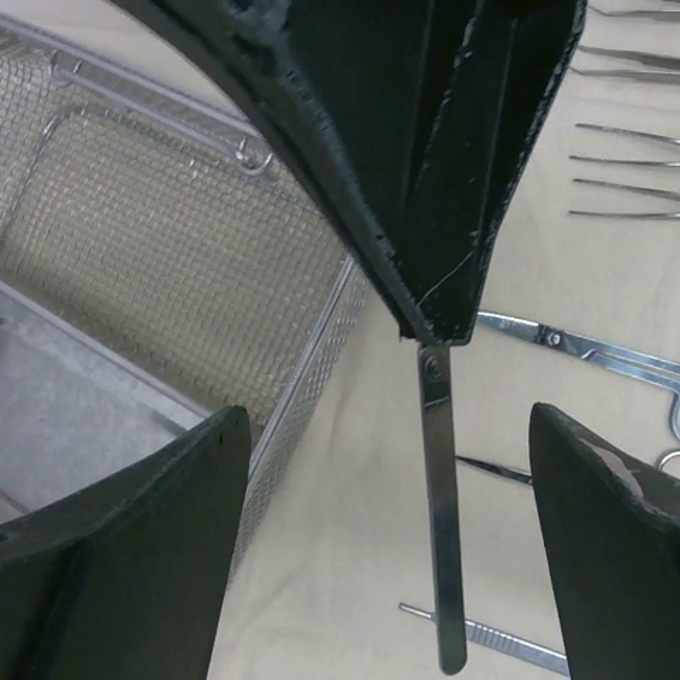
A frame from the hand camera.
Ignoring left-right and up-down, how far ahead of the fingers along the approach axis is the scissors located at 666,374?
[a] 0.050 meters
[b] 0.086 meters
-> b
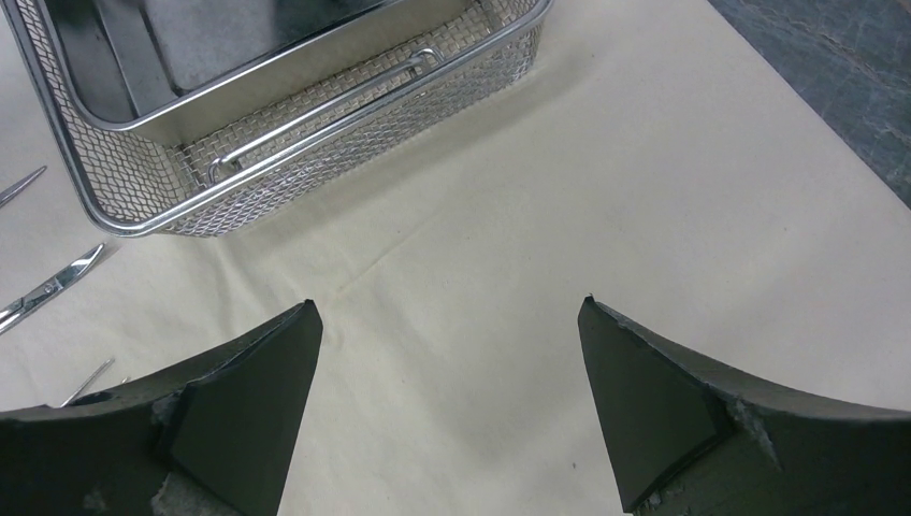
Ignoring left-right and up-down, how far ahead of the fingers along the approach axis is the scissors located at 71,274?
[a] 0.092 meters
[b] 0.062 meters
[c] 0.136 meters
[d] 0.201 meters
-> a
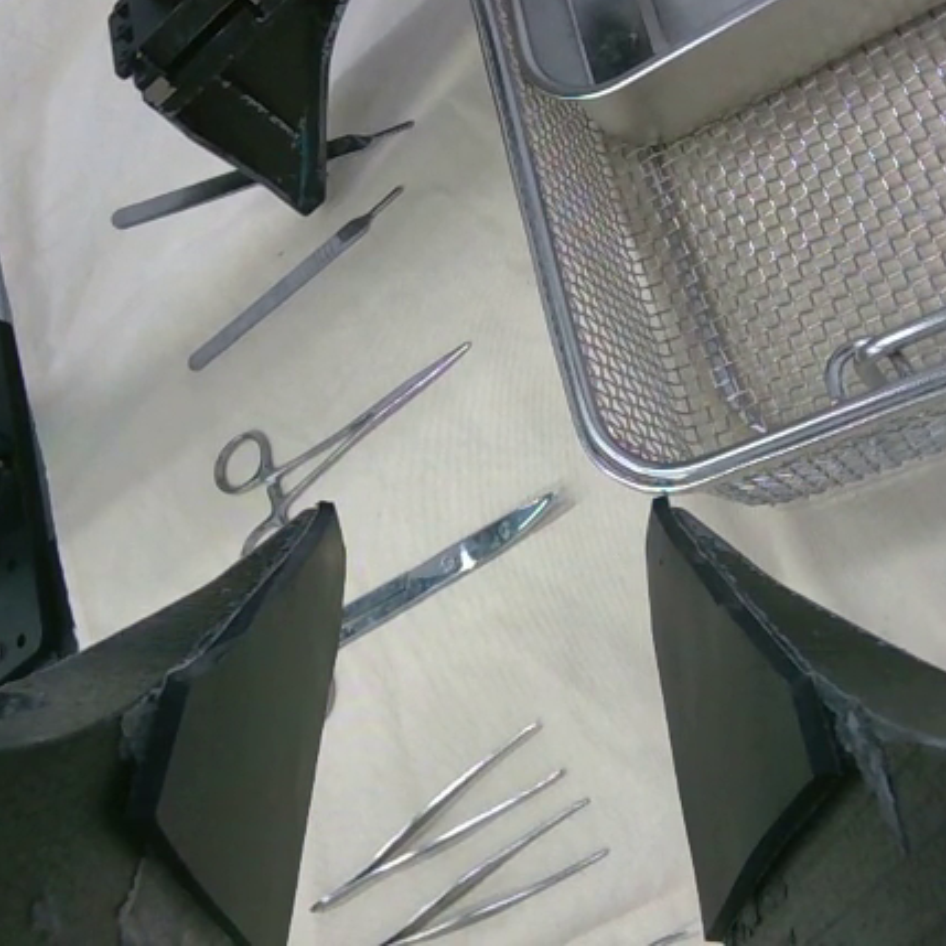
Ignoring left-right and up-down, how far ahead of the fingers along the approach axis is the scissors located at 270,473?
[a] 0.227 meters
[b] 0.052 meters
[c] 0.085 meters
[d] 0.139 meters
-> d
